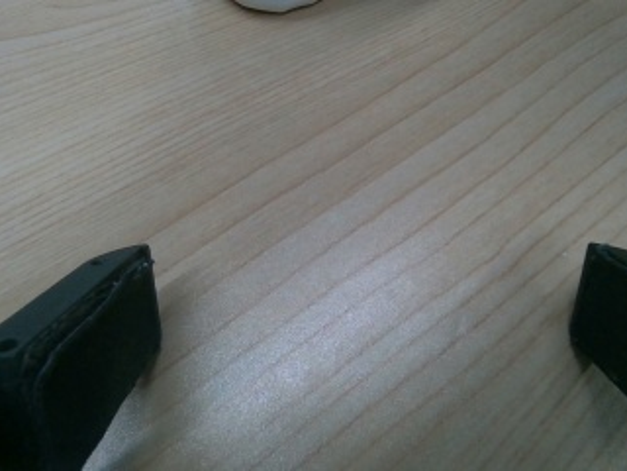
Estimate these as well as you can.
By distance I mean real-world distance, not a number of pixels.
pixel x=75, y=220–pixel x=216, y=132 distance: 1.8 inches
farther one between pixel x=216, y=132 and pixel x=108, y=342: Pixel x=216, y=132
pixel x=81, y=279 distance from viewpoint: 2.7 inches
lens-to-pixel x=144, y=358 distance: 3.3 inches
